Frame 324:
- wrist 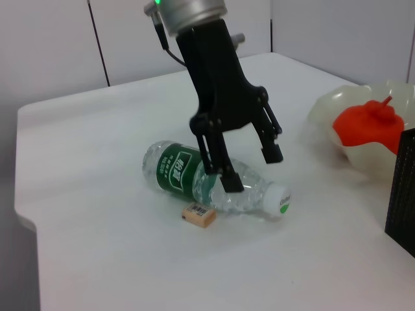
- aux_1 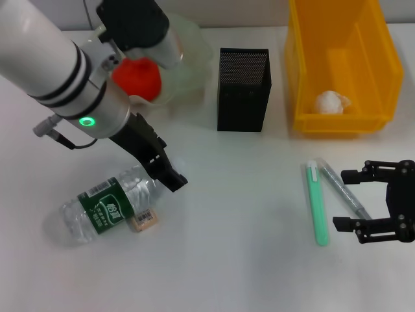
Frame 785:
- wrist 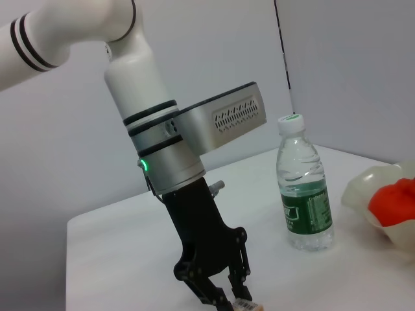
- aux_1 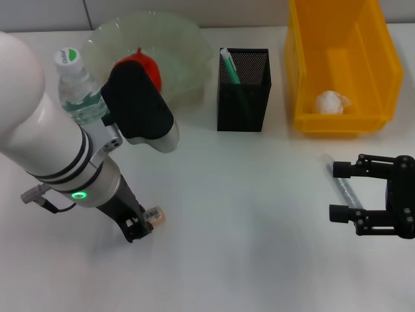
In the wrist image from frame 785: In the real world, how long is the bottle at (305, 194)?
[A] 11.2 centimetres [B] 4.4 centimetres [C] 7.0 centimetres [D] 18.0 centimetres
[D]
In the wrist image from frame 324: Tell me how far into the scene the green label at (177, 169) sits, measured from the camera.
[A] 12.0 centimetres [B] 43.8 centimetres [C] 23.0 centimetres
[B]
